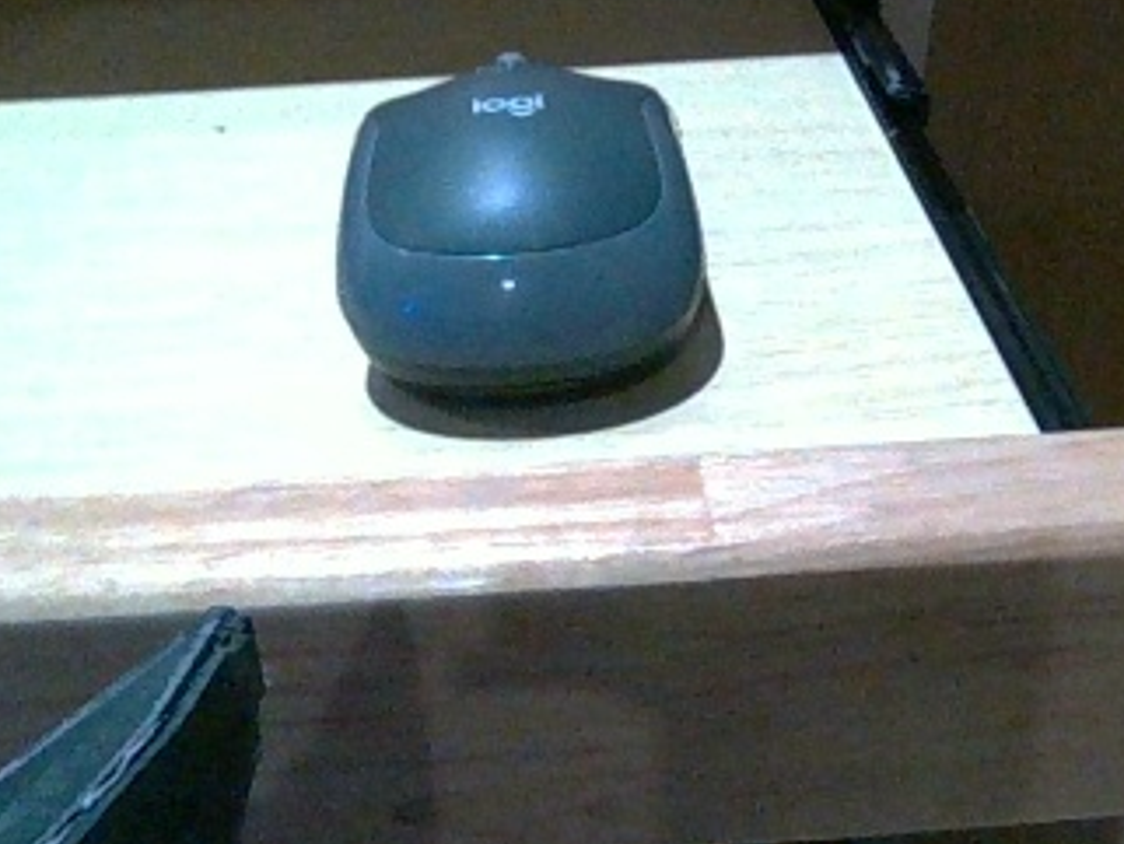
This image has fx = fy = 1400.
1. open gripper how much for the mouse at [516, 250]?
5.6 cm
2. If I'm looking through this camera, how far away is the mouse at [516, 250]?
20.8 cm
